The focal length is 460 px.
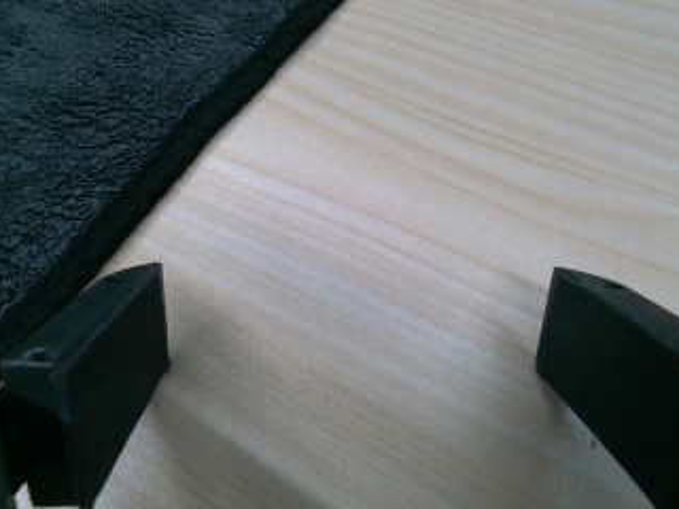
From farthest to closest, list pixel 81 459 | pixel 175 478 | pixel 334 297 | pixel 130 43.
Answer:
pixel 130 43, pixel 334 297, pixel 175 478, pixel 81 459

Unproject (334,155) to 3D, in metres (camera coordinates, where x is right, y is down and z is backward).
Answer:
(-0.002, -0.028, -0.131)

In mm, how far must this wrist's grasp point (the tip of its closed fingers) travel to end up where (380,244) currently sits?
14

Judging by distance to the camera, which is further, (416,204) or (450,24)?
(450,24)

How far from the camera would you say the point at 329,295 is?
11.0 cm

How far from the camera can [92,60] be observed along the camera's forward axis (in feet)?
0.464

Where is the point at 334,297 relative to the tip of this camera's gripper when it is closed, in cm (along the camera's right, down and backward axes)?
(-0.2, 0.4, 0.3)

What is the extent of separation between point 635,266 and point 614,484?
0.053 meters

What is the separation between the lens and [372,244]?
118 mm

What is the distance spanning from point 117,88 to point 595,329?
13.9cm

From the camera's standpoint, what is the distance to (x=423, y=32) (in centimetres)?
15.9

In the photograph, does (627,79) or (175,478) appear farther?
(627,79)

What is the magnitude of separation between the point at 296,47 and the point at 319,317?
9.5cm

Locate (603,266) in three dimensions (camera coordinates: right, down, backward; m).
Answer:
(0.065, 0.003, -0.119)

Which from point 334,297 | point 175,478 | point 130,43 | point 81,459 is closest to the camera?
point 81,459

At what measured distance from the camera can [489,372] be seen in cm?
10.4

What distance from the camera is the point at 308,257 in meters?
0.115

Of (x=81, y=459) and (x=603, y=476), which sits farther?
(x=603, y=476)

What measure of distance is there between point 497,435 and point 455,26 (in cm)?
13.2

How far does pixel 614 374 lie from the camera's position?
0.236 ft

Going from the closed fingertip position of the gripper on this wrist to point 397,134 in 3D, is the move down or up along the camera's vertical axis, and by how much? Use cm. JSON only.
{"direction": "up", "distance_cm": 4.1}

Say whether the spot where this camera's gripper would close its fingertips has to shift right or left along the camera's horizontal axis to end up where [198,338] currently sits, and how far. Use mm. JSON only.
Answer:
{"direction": "left", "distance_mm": 33}

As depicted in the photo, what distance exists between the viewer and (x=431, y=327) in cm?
10.8

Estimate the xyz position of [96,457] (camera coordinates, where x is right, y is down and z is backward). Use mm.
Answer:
(-35, 29, -63)

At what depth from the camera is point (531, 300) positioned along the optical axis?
0.371 feet

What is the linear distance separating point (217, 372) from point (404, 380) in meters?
0.041
